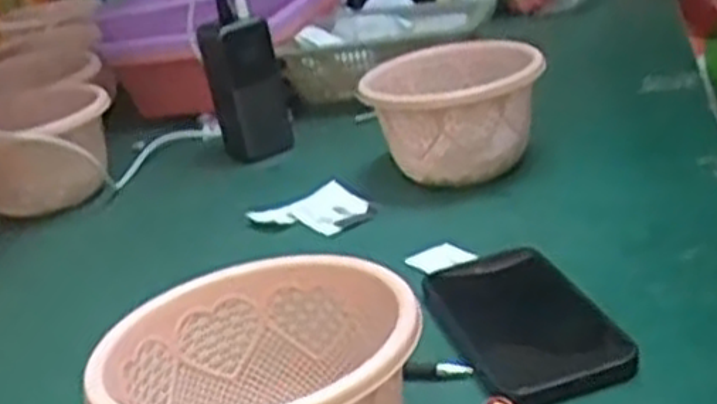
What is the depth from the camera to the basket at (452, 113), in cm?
79.9
